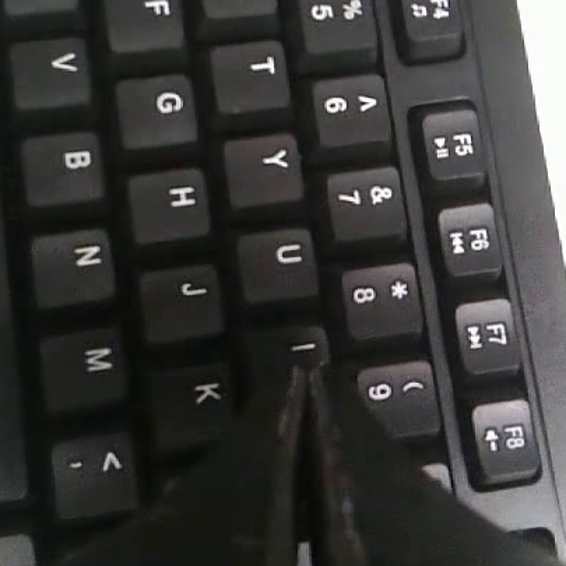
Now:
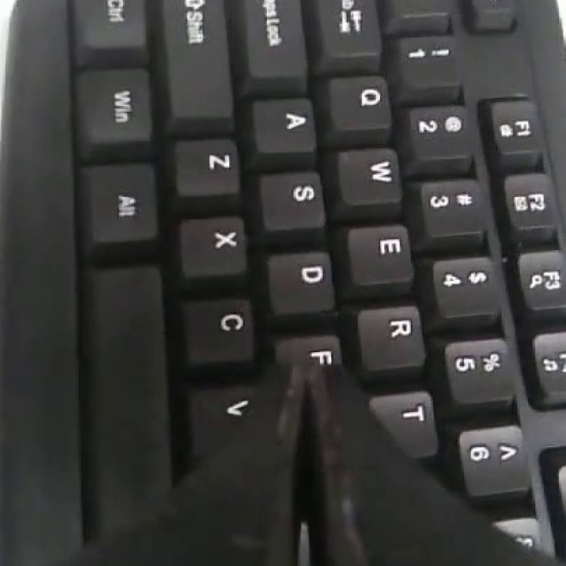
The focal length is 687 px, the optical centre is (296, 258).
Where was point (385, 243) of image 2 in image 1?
out of view
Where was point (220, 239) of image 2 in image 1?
out of view
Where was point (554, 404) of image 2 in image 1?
[423, 57]
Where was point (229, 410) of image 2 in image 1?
[55, 65]
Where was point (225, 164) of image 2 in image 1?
out of view
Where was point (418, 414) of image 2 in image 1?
[267, 67]
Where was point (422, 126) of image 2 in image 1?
out of view
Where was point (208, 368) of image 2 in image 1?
[30, 21]
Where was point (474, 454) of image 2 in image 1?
[329, 107]
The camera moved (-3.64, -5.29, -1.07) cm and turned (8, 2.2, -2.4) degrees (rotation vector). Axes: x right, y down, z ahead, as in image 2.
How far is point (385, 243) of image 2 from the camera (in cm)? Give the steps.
Match in image 1: out of view, so can't triangulate
Estimated depth ~ 15.9 cm
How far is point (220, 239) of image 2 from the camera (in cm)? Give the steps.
Match in image 1: out of view, so can't triangulate
Estimated depth ~ 15.5 cm
